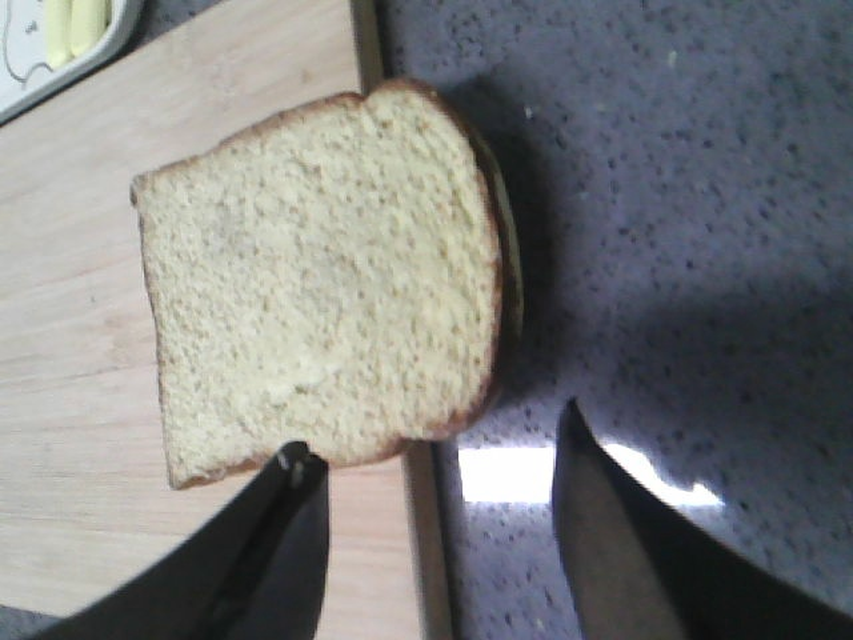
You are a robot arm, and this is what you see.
teleop check: sideways distance from claw to the bread at pixel (321, 252)? (in cm) Answer in JSON. Positive means left.

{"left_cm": 3.5}

teleop check: sideways distance from claw to the white tray at pixel (28, 79)? (in cm) Answer in JSON. Count left as positive.

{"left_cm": 21.4}

teleop check: sideways distance from claw to the wooden cutting board at pixel (89, 514)? (in cm) Answer in JSON. Positive means left.

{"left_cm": 15.1}

Would the gripper still be short of the bread at pixel (321, 252) after advancing 20 centimeters in the direction it points? Answer in JSON.

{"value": false}

